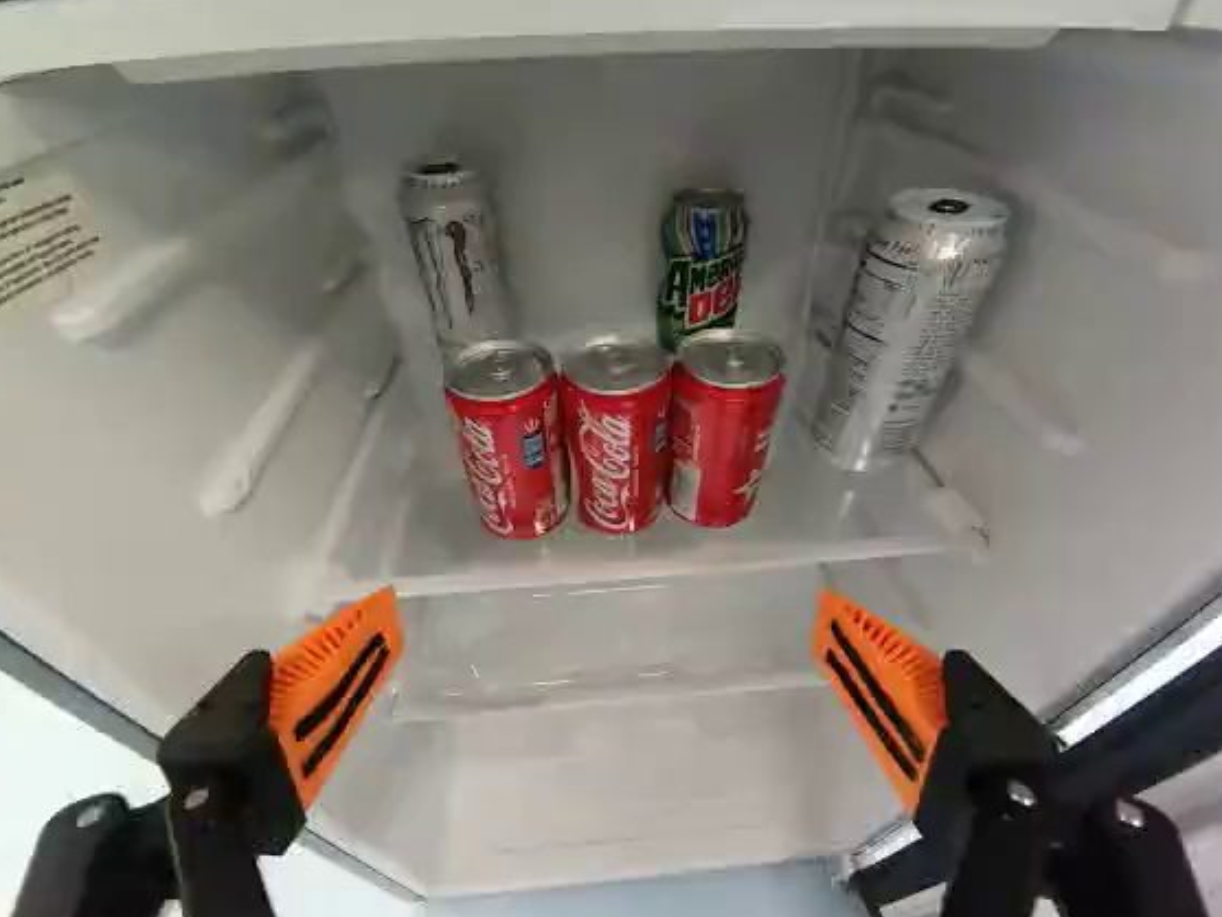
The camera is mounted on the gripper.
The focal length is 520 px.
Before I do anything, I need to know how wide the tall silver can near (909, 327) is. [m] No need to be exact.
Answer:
0.06 meters
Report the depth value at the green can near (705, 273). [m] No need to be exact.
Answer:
0.39 meters
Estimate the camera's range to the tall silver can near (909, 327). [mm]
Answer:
273 millimeters
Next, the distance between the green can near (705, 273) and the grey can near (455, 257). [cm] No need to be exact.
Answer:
18 centimeters
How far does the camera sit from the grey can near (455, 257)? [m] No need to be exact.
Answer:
0.34 meters
